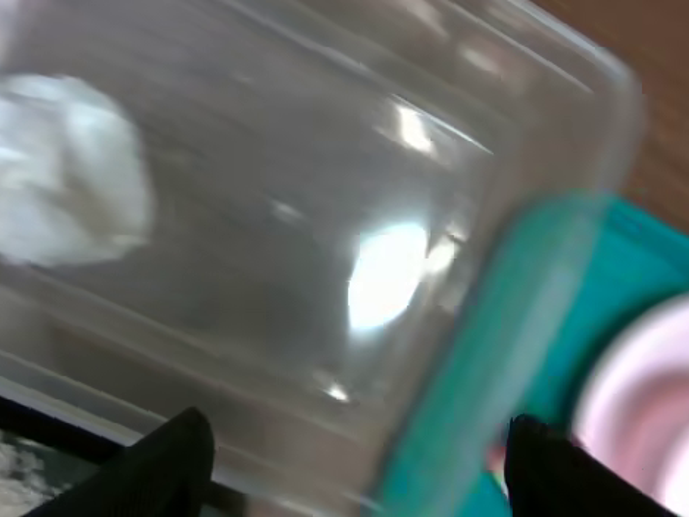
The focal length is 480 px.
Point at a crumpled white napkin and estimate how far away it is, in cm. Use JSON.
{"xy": [27, 165], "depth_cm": 19.7}
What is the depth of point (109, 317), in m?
0.244
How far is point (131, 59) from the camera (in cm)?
23.7
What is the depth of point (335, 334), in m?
0.258
